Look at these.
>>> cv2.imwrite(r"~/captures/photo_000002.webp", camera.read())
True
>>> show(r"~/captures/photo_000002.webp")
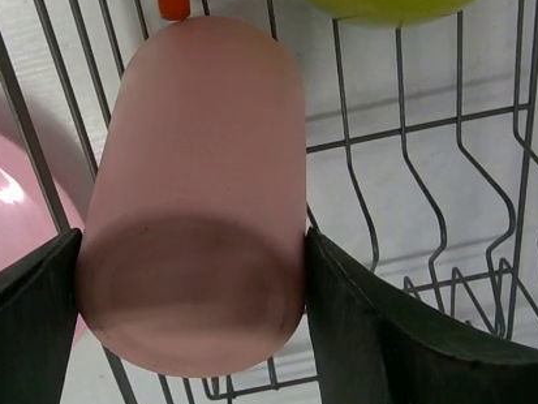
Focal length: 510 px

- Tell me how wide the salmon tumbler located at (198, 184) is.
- 5.9 cm, roughly.
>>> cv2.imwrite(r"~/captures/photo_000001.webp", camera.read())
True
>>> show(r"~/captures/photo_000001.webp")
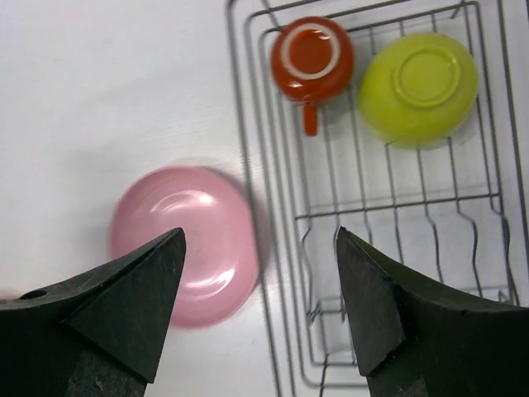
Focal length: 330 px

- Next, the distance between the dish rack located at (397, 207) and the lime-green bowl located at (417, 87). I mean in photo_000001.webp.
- Best guess: 13.4 cm.
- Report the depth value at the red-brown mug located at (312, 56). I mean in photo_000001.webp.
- The depth is 29.5 cm.
